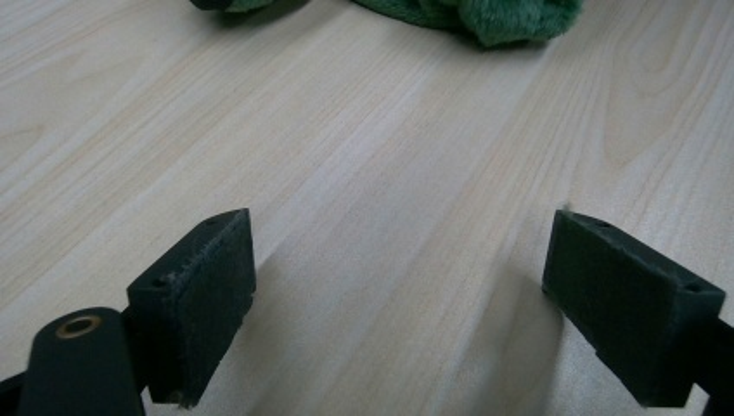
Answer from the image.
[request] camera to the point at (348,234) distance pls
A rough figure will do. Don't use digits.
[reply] four inches
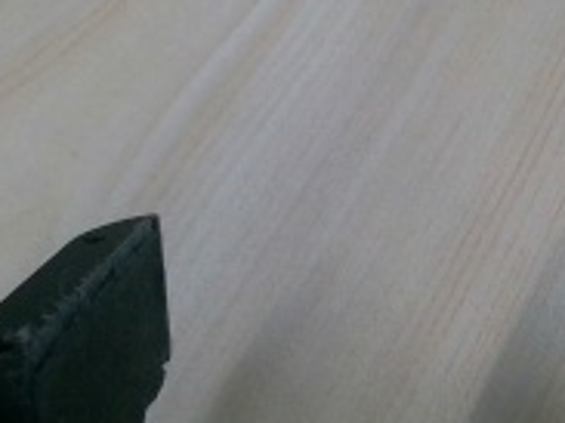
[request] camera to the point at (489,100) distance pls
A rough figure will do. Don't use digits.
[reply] six inches
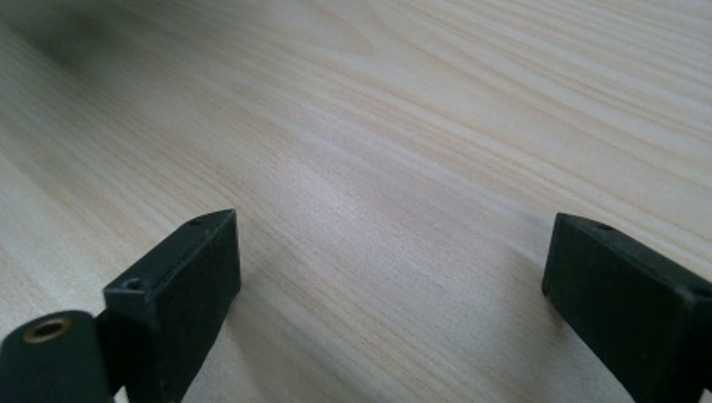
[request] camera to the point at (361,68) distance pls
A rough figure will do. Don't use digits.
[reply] six inches
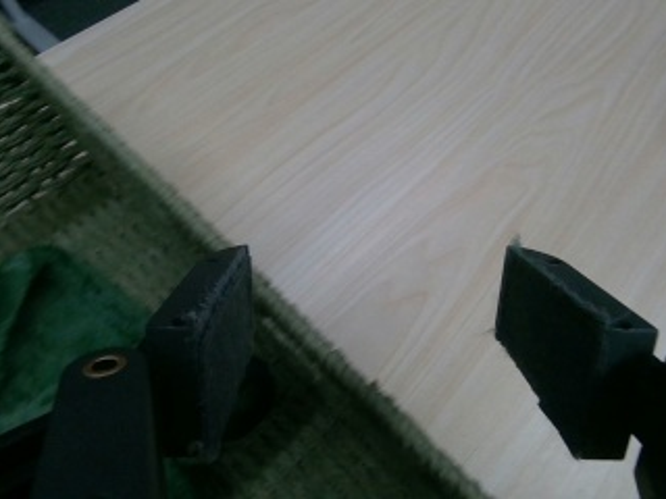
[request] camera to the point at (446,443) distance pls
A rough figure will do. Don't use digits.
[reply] nine inches
